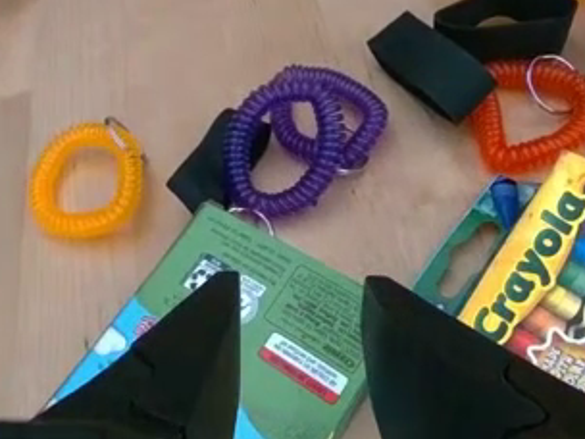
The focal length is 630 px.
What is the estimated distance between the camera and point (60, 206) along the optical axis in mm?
247

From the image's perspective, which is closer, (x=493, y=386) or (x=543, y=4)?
(x=493, y=386)

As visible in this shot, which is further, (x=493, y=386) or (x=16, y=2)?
(x=16, y=2)

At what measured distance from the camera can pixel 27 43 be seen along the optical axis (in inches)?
12.14

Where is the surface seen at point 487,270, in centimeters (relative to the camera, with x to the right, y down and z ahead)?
(5.6, 1.4, 18.6)

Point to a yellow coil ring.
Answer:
(87, 183)

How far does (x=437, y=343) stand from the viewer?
3.16 inches

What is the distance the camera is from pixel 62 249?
0.780 ft

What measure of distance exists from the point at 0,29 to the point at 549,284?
0.291 metres

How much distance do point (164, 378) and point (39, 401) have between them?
16.2 centimetres

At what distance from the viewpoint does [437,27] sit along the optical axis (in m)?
0.252

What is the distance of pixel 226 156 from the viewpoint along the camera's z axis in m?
0.236

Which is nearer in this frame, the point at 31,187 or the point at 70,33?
the point at 31,187

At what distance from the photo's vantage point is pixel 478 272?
21.1 cm

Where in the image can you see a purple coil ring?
(295, 143)

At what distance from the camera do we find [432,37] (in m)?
0.244

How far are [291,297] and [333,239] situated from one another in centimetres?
4.6

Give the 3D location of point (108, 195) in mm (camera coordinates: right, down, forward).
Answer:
(-75, -10, 248)

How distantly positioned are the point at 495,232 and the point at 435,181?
0.095 ft
